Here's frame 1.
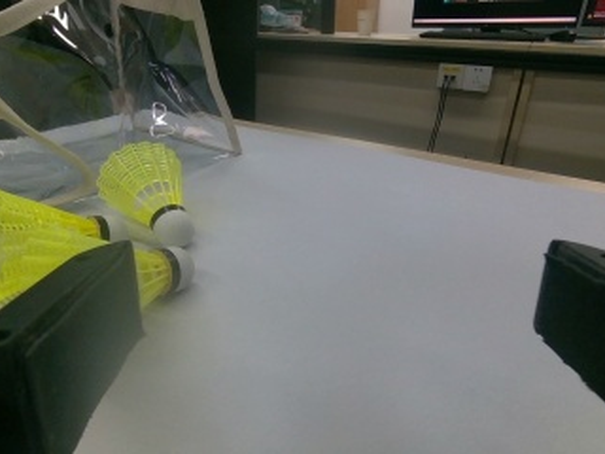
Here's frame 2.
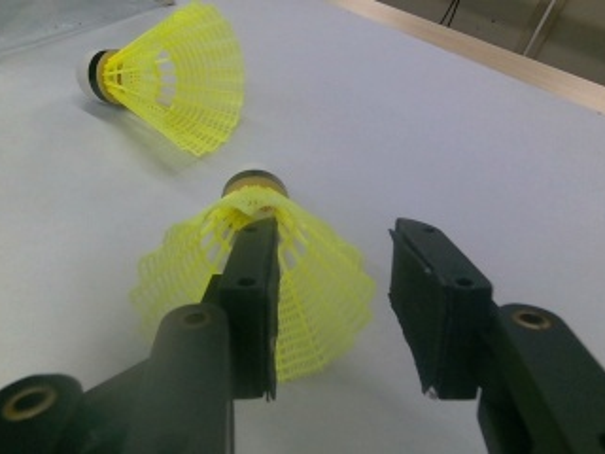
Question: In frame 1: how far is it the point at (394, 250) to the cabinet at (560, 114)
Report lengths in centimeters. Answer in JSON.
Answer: {"value_cm": 132.4}

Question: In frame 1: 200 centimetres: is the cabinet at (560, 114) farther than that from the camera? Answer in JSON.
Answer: {"value": false}

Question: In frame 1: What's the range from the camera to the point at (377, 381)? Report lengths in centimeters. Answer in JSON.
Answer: {"value_cm": 18.4}

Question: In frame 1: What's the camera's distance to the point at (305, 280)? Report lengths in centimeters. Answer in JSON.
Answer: {"value_cm": 25.3}

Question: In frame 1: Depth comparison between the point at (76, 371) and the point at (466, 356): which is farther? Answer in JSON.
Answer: {"value": "point at (466, 356)"}

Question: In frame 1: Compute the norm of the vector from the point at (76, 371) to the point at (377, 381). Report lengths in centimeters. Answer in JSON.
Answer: {"value_cm": 14.6}

